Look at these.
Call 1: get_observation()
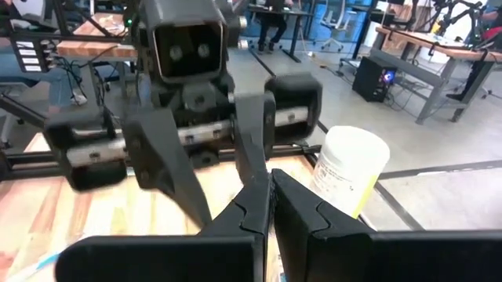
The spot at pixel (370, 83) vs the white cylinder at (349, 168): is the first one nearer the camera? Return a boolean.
False
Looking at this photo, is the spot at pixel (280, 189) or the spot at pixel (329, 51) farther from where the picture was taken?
Seen from the camera, of the spot at pixel (280, 189) and the spot at pixel (329, 51) the further one is the spot at pixel (329, 51).
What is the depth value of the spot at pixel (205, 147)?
The distance from the camera to the spot at pixel (205, 147) comes out to 0.19 m.
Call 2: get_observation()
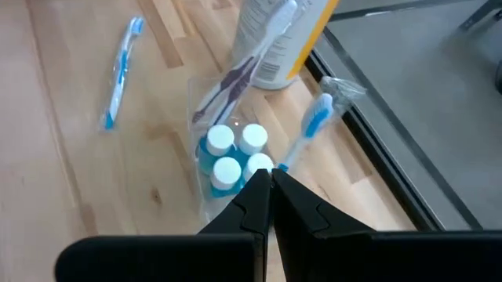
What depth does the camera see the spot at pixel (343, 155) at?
The spot at pixel (343, 155) lies at roughly 0.35 m from the camera.
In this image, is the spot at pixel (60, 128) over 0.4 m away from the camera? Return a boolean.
False
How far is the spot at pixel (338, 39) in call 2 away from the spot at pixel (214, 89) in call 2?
A straight line from the spot at pixel (338, 39) in call 2 to the spot at pixel (214, 89) in call 2 would be 1.81 m long.
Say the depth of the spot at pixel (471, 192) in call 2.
Looking through the camera, the spot at pixel (471, 192) in call 2 is about 1.48 m away.
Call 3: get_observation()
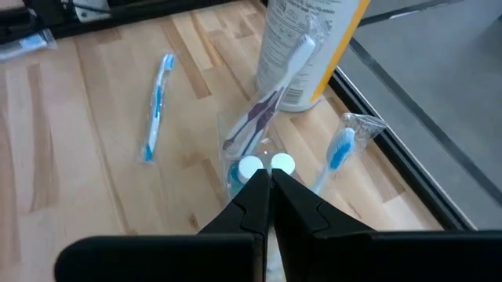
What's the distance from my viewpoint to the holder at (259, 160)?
The distance between the lens and the holder at (259, 160) is 0.23 m.
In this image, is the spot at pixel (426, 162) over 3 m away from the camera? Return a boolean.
False
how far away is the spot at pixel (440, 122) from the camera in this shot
The distance between the lens and the spot at pixel (440, 122) is 1.51 m.
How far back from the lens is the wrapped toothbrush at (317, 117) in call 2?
From the lens, the wrapped toothbrush at (317, 117) in call 2 is about 0.16 m away.
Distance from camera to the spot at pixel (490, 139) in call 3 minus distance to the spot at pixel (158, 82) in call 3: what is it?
Depth-wise, the spot at pixel (490, 139) in call 3 exceeds the spot at pixel (158, 82) in call 3 by 1.11 m.
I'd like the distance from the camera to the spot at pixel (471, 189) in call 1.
The depth of the spot at pixel (471, 189) in call 1 is 2.06 m.
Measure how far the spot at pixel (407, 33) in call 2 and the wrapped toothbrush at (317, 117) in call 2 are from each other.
The straight-line distance between the spot at pixel (407, 33) in call 2 and the wrapped toothbrush at (317, 117) in call 2 is 2.39 m.
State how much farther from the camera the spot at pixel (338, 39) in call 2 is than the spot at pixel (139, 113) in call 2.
The depth of the spot at pixel (338, 39) in call 2 exceeds that of the spot at pixel (139, 113) in call 2 by 1.49 m.
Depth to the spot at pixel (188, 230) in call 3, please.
The distance from the camera to the spot at pixel (188, 230) in call 3 comes out to 0.29 m.
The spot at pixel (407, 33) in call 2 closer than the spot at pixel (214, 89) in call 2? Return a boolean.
False
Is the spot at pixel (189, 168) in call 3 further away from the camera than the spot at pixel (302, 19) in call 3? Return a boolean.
True
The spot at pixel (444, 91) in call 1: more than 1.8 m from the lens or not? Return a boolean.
True
